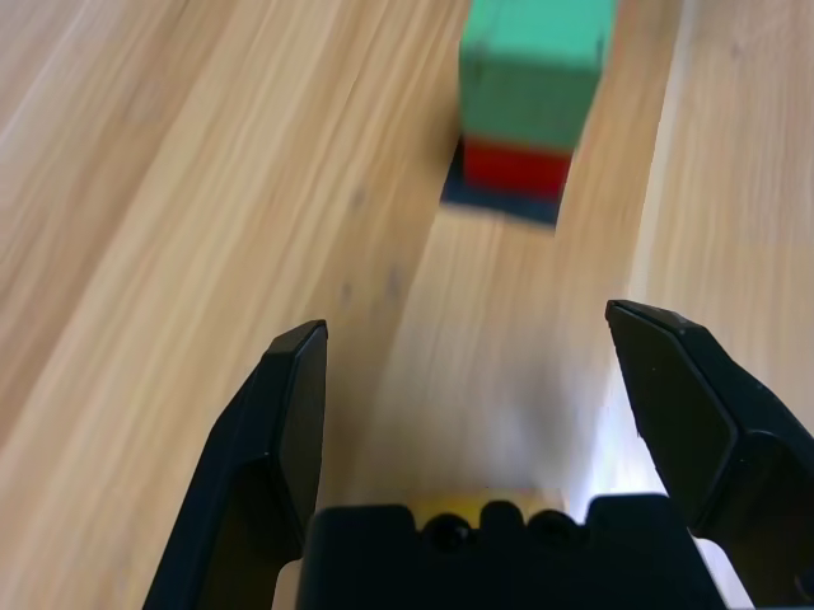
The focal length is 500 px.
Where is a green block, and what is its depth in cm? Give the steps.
Location: (532, 54)
Edge pixels: (460, 58), (600, 77)
Span in the image = sqrt((600 - 460)**2 + (77 - 58)**2) = 141 px
Physical span ~ 3.9 cm
Depth = focal length * physical span / span in the image = 500 * 3.9 / 141 = 13.8 cm
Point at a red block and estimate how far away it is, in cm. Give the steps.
Location: (492, 165)
Edge pixels: (464, 160), (566, 177)
Span in the image = sqrt((566 - 464)**2 + (177 - 160)**2) = 103 px
Physical span ~ 3.9 cm
Depth = focal length * physical span / span in the image = 500 * 3.9 / 103 = 18.9 cm
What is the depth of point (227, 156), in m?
0.23
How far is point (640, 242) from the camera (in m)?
0.20
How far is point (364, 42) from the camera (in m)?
0.24
